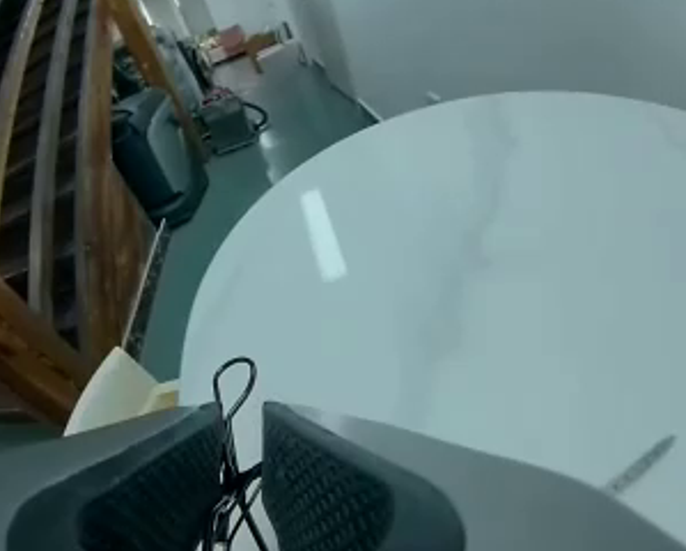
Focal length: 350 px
Q1. Range to the table located at 544,258?
A1. 23 centimetres.

Q2. which is deeper the point at 343,47 or the point at 113,278
A2. The point at 343,47.

Q3. For this image, determine the depth of the point at 143,24.
A3. 160 centimetres.

Q4. Where along the depth axis is the point at 83,244, counting from the camera?
A4. 100 centimetres.

Q5. Tell me how far into the scene the point at 384,398 sits, measured from the camera.
A5. 19 centimetres.

